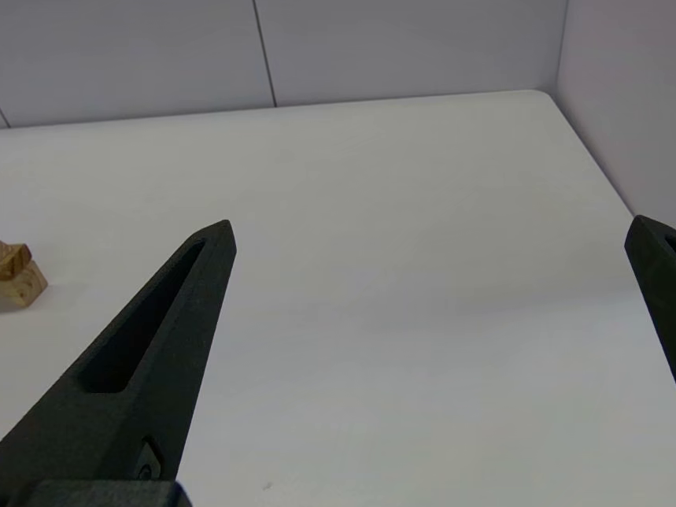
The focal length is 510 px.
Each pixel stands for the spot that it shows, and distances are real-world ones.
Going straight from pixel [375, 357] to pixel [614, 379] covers 15.0 centimetres.
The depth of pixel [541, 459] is 26.6 centimetres.
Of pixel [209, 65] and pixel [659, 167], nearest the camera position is pixel [659, 167].
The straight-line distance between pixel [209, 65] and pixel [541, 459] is 62.7 centimetres.
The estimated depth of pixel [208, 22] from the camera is 65.8 centimetres.
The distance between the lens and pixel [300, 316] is 38.1 centimetres.
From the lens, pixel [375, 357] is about 34.0 centimetres away.
